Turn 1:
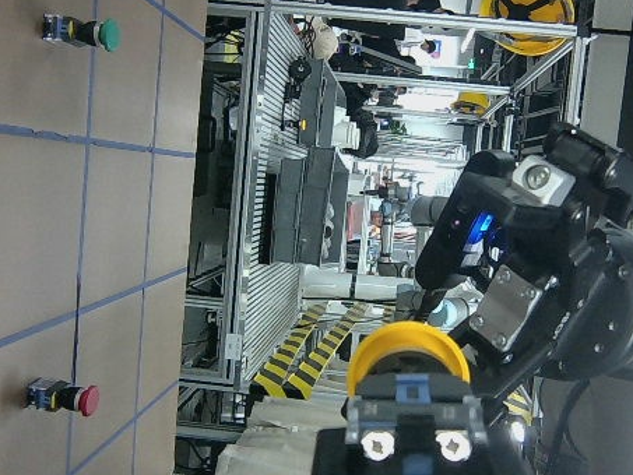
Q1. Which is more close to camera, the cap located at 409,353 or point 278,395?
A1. the cap located at 409,353

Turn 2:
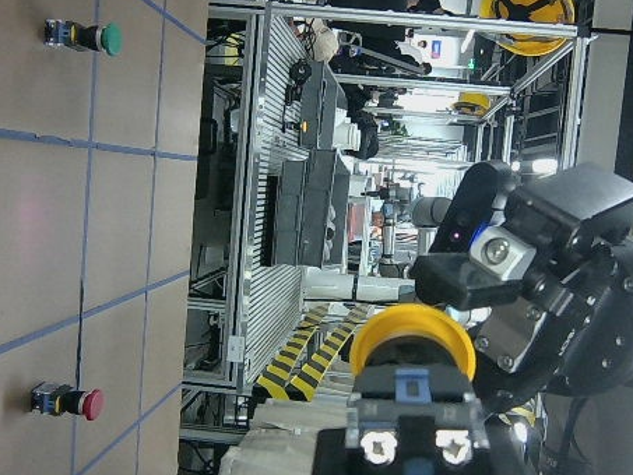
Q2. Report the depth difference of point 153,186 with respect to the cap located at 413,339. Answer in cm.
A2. 95.2 cm

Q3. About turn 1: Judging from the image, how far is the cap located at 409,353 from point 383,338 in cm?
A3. 1.2 cm

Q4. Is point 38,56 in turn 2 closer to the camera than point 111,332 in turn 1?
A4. yes

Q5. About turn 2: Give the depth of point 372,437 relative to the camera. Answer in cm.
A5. 14.2 cm

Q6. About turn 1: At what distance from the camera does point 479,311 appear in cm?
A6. 26.7 cm

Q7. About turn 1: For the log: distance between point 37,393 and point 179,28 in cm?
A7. 69.9 cm

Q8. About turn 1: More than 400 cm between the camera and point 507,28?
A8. no

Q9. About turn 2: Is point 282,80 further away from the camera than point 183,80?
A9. yes

